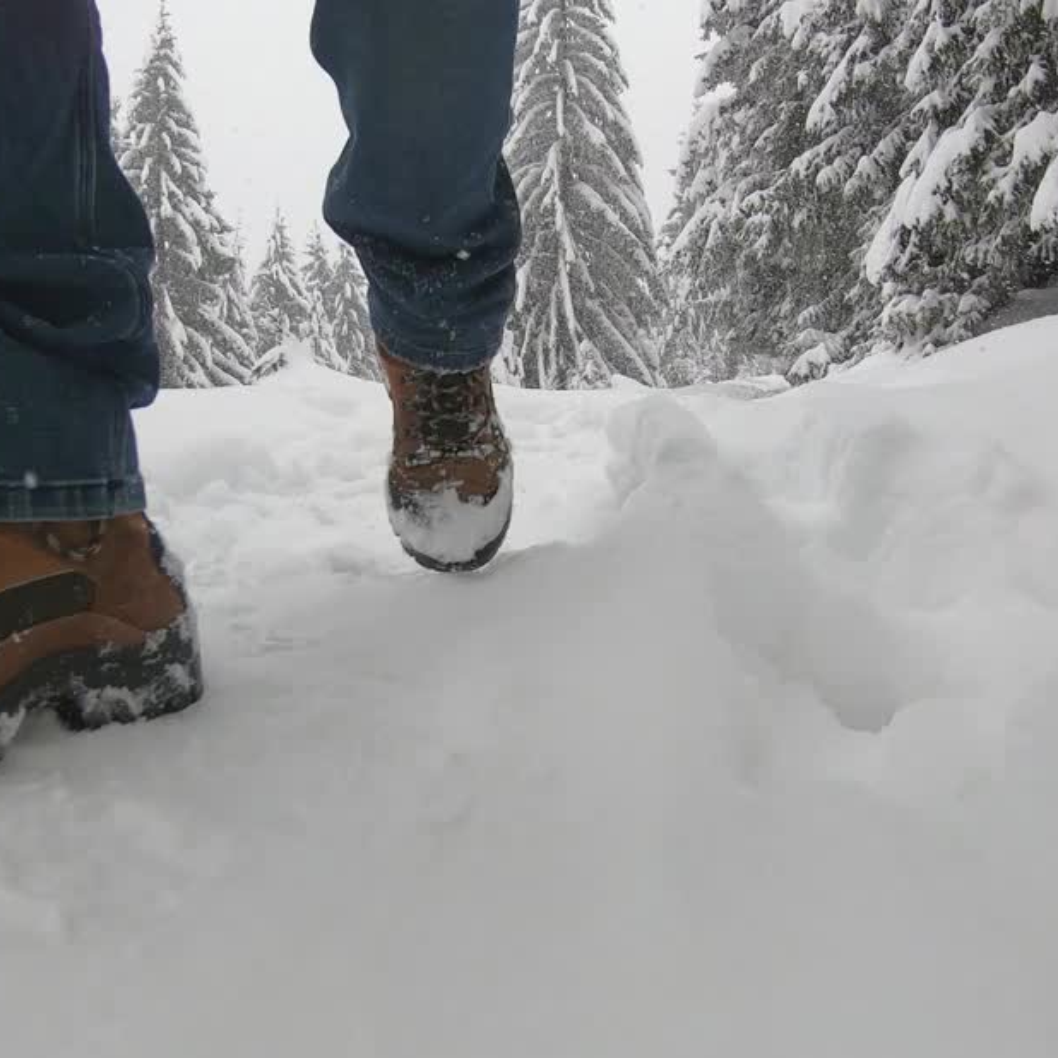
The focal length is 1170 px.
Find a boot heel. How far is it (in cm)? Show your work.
Location: (134, 680)
Opposite edges: (57, 716), (196, 654)
Apparent span = sqrt((196 - 57)^2 + (716 - 654)^2) = 152 px
Real span: about 7.9 cm
Distance from the camera = focal length * real span / apparent span = 1170 * 7.9 / 152 = 60.8 cm
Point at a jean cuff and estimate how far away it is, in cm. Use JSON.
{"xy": [23, 500], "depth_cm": 58.5}
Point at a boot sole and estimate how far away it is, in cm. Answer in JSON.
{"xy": [23, 695], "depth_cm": 57.2}
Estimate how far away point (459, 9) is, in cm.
68.8
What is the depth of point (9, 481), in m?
0.584
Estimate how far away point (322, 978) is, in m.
0.441
